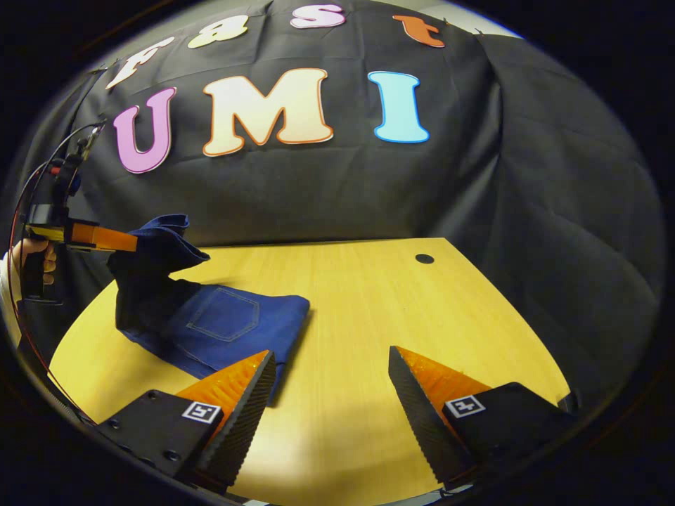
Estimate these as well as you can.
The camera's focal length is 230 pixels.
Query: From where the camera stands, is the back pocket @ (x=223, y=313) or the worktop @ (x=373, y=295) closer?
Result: The back pocket.
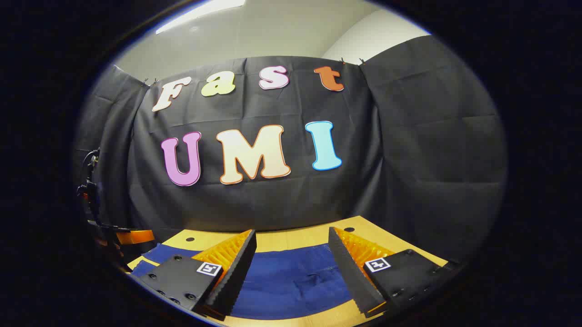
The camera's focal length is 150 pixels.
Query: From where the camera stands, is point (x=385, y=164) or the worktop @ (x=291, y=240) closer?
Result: The worktop @ (x=291, y=240).
